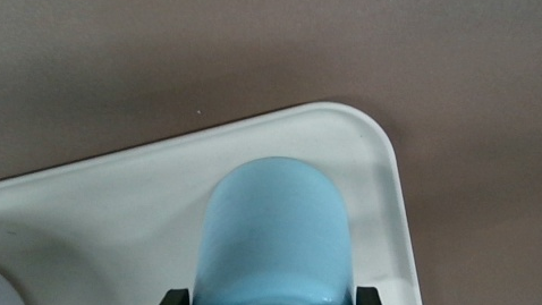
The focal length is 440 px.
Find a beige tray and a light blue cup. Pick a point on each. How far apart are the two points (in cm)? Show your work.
Beige tray: at (82, 204), depth ≈ 21.0 cm
Light blue cup: at (272, 290), depth ≈ 13.3 cm
Offset across the image ≈ 9.8 cm
Depth offset = 21.0 - 13.3 = 7.7 cm
Total distance = √(offset across the image² + depth offset²) = √(9.8² + 7.7²) = 12.5 cm
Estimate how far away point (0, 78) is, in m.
0.19
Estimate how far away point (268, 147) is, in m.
0.21
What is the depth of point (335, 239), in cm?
16.8
